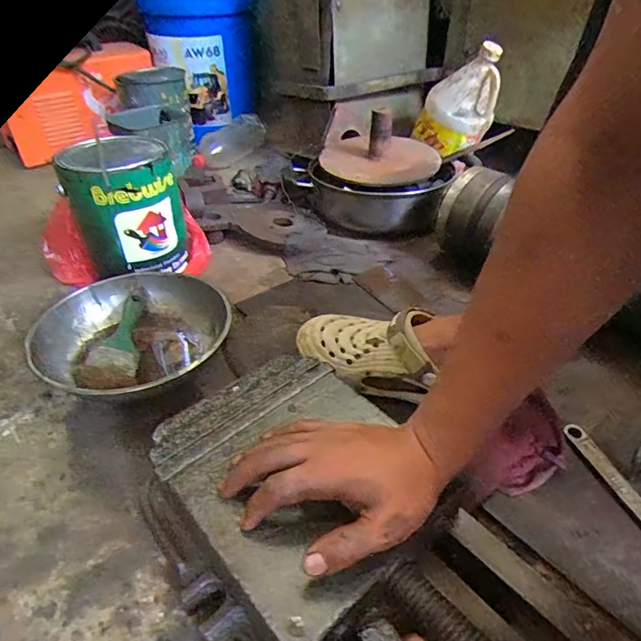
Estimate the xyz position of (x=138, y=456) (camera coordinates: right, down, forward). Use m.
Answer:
(-0.208, 0.155, 0.518)

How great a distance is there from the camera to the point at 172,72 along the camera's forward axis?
4.576 feet

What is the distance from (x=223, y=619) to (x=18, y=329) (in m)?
0.585

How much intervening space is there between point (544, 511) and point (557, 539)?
0.027 m

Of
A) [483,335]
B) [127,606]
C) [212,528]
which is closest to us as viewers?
[483,335]

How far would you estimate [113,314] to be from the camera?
712 mm

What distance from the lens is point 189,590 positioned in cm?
37.0

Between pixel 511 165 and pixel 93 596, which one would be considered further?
pixel 511 165

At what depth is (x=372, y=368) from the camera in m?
0.522

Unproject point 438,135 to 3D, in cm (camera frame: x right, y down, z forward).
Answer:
(25.6, -40.1, 98.4)

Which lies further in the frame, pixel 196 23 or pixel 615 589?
pixel 196 23

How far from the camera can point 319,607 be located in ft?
0.930

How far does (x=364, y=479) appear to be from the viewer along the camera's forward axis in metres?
0.301

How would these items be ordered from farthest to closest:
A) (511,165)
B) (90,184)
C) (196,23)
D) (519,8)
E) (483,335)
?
(196,23), (511,165), (519,8), (90,184), (483,335)

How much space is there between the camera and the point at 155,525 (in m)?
0.415

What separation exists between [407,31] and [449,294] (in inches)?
25.51

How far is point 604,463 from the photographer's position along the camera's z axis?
18.99 inches

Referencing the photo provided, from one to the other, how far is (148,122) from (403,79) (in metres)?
0.753

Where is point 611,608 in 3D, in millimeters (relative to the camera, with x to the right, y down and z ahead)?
(248, 245, 387)

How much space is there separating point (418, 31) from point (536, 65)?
0.267 meters

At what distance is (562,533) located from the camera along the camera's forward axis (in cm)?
43.2

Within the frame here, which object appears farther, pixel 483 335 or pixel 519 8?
pixel 519 8

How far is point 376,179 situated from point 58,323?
59.4cm
